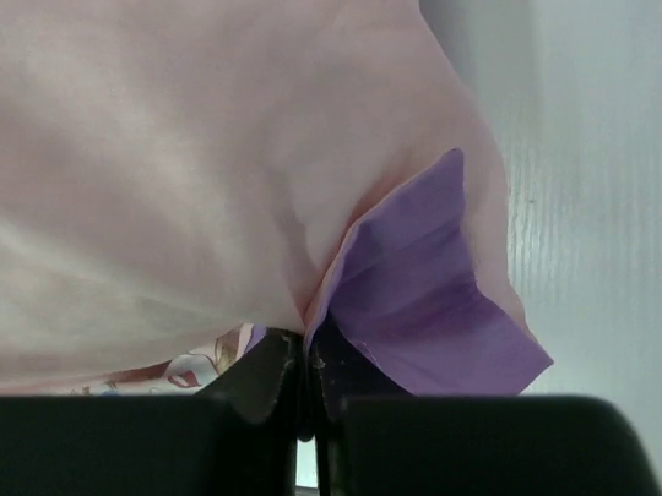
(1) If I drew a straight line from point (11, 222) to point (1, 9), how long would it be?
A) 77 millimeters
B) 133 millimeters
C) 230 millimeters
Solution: A
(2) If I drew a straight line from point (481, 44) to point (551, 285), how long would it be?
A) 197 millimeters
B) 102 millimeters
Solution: B
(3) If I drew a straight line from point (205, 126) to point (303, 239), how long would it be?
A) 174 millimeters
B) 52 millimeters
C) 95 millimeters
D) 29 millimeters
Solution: B
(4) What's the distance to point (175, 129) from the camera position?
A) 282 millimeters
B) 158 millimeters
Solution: B
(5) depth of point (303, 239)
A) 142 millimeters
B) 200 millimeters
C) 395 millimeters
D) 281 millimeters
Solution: A
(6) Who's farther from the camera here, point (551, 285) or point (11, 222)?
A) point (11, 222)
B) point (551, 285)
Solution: B
